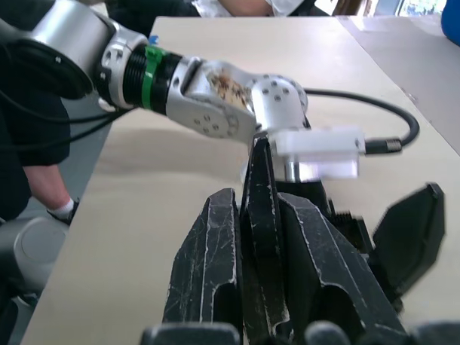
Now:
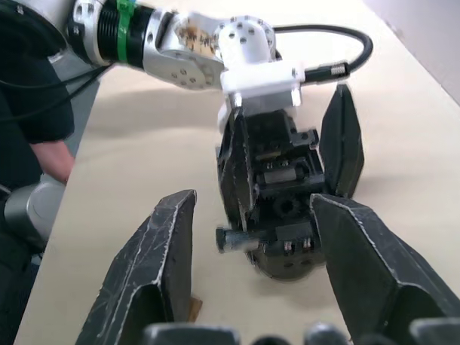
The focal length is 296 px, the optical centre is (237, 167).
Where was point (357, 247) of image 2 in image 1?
on the gripper
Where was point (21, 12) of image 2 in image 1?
[59, 61]
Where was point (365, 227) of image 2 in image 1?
on the gripper
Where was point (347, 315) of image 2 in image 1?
on the gripper
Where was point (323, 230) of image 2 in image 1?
on the gripper
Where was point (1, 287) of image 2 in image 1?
out of view
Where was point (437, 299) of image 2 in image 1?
on the gripper
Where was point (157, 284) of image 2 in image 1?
on the gripper
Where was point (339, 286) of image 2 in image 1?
on the gripper
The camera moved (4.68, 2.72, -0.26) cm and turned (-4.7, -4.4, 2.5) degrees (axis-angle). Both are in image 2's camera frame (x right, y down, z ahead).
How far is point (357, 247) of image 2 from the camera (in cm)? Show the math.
In image 1: it moves with the camera, so can't triangulate
Estimated depth ≈ 7.1 cm
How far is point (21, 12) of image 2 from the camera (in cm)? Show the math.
In image 1: (59, 61)
Lens distortion: too large to triangulate
Estimated depth ≈ 23.3 cm
